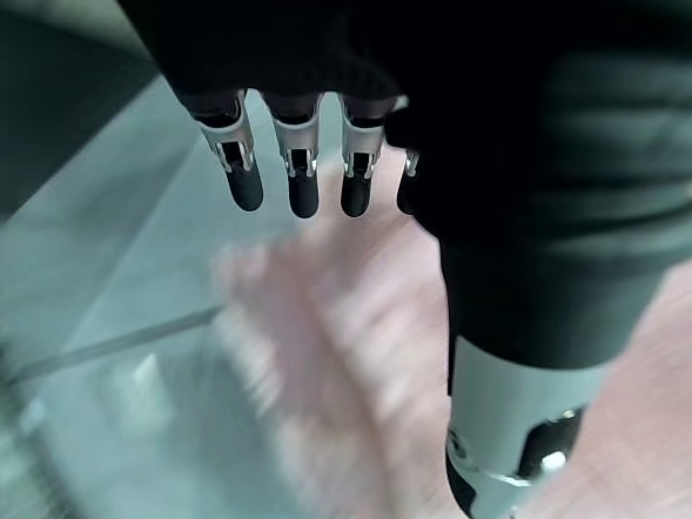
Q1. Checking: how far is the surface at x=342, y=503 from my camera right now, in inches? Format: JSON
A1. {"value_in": 12.5}

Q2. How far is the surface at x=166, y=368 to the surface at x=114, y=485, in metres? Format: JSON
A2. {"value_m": 0.244}

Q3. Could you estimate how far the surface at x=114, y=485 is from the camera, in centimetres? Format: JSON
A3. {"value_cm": 48.5}

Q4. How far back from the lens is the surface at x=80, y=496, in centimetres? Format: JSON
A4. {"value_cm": 53.5}

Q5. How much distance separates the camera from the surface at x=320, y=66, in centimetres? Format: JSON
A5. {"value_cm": 7.4}

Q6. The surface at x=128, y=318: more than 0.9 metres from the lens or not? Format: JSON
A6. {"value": false}

